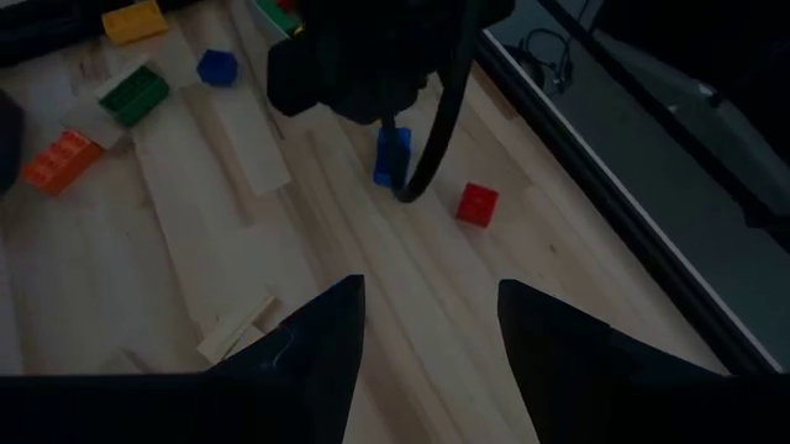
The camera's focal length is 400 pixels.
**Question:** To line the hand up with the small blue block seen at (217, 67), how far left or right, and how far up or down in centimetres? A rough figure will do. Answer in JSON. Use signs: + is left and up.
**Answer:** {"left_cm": 21, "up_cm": 6}

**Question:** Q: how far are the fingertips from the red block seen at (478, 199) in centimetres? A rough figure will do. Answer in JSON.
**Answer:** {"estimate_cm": 28}

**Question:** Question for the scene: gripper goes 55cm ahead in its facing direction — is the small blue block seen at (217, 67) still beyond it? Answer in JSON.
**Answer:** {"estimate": false}

